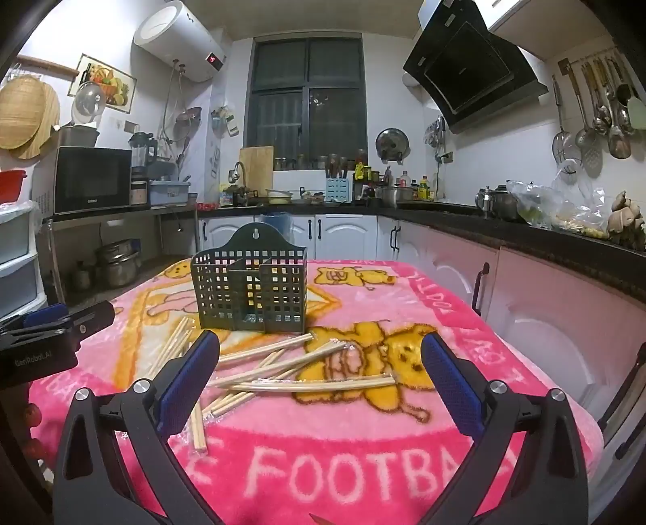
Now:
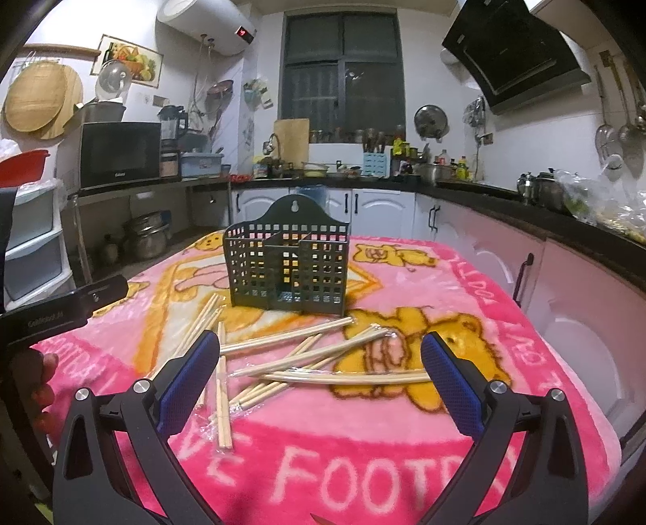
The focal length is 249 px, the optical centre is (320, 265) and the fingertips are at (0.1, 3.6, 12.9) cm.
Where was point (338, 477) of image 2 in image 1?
[305, 472]
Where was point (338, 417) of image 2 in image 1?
[302, 419]
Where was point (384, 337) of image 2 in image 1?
[343, 349]
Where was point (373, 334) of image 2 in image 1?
[332, 347]
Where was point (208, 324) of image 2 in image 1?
[179, 344]
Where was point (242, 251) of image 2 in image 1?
[209, 277]
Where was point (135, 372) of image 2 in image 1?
[114, 388]
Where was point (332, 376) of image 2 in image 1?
[296, 384]
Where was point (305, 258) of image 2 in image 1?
[265, 281]
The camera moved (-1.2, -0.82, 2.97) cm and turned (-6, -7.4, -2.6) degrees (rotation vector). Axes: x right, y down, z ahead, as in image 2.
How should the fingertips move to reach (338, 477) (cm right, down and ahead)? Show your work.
In image 1: (305, 472)
Lens distortion: too large to triangulate
Depth by eye ~ 12.8 cm
Right of the camera ~ 1.3 cm
Down from the camera ~ 15.1 cm
Offset = (right, down, depth) - fingertips = (1.3, 15.1, 12.8) - (0.1, 3.6, 12.9) = (1.2, 11.5, -0.1) cm
Between the fingers? no
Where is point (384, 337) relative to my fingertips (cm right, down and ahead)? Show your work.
In image 1: (343, 349)
Lens distortion: small
Without the rotation = (343, 349) rotated by (6, 7.4, 2.6) degrees = (372, 324)
Disparity in y = 324 - 337 = -13 px
Pixels from centre = 324 - 265 = 59 px
Depth = (focal length * move down - pixels from centre * move ahead) / disparity = (249 * (-0.82) - 59 * 2.97) / (-13) = (-204.18 - 175.23) / (-13) = -379.41 / (-13) = 29.2 cm
Right of the camera ~ 8.0 cm
Down from the camera ~ 8.9 cm
Offset = (right, down, depth) - fingertips = (8.0, 8.9, 29.2) - (0.1, 3.6, 12.9) = (7.9, 5.3, 16.3) cm
Between the fingers? no
